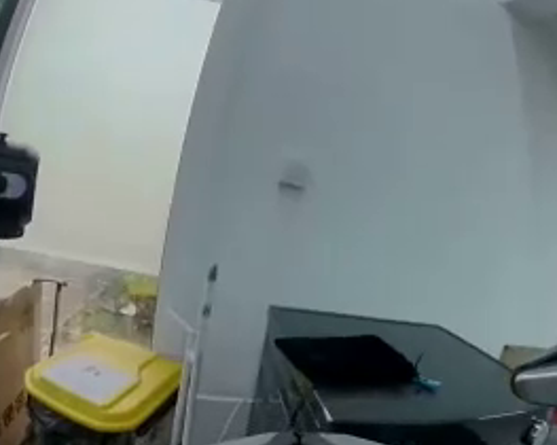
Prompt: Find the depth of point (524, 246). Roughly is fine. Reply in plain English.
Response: Around 1.29 metres.

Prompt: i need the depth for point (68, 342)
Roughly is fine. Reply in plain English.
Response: I'd estimate 1.16 metres.

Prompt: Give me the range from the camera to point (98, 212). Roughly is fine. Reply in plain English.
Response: It's about 1.19 metres away.

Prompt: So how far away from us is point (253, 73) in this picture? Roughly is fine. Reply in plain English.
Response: I'd estimate 0.99 metres.

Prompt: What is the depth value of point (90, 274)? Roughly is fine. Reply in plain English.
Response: Roughly 1.18 metres from the viewpoint.

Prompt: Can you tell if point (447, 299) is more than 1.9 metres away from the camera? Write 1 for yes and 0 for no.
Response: 0

